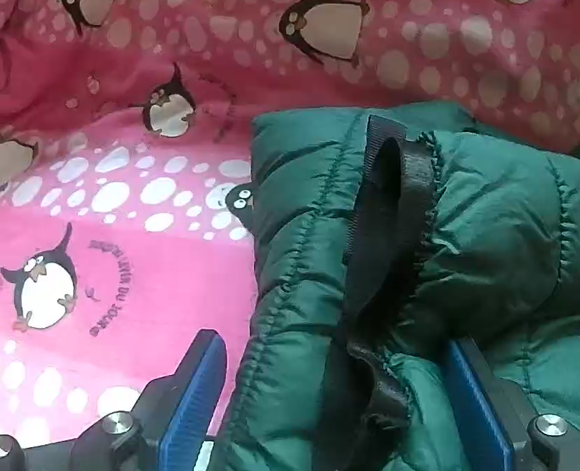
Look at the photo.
Input: is the spot at 154,296 more distant from the lens than the spot at 306,22
a: Yes
b: No
Output: b
Input: Identify the one closer to the camera: the spot at 166,469 or the spot at 465,27.
a: the spot at 465,27
b: the spot at 166,469
Output: b
Input: how far away is the spot at 133,265 from the camera in this shot
a: 18.5 cm
b: 40.1 cm
Output: a
Input: Which is closer to where the photo was taken from, the spot at 484,267 or the spot at 162,76?
a: the spot at 162,76
b: the spot at 484,267
Output: b
Input: Q: distance between the spot at 162,76 and the spot at 465,27?
a: 18.9 cm
b: 26.7 cm
Output: a
Input: Kindly provide the distance between the spot at 166,469 and the spot at 306,22.
a: 6.0 cm
b: 47.7 cm
c: 23.9 cm
d: 12.0 cm
Output: c
